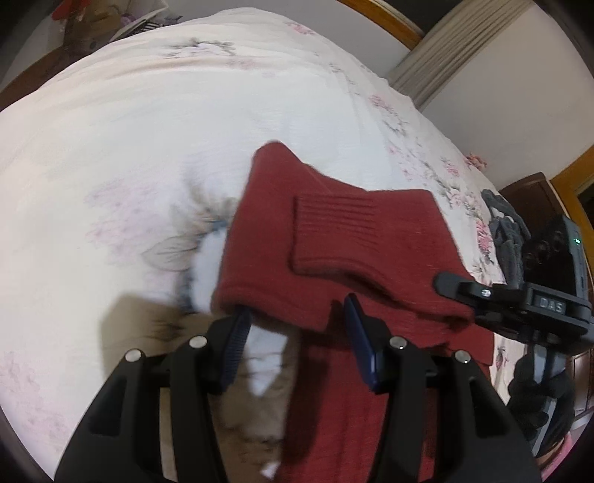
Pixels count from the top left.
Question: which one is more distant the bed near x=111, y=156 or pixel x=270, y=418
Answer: bed near x=111, y=156

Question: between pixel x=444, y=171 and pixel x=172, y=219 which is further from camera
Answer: pixel x=444, y=171

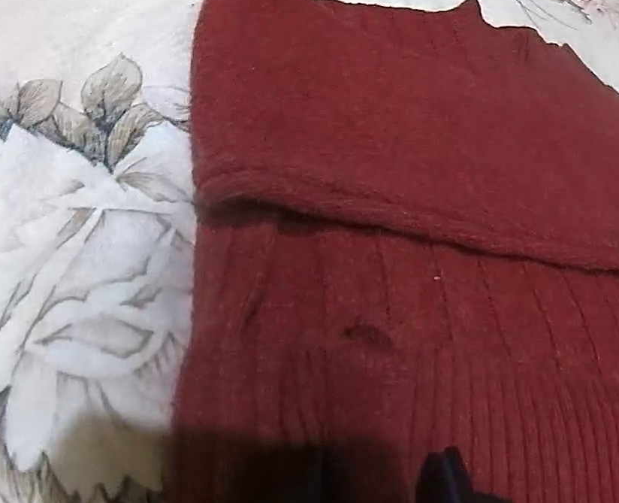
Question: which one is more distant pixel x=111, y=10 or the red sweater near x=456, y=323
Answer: pixel x=111, y=10

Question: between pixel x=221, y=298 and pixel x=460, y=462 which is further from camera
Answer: pixel x=221, y=298

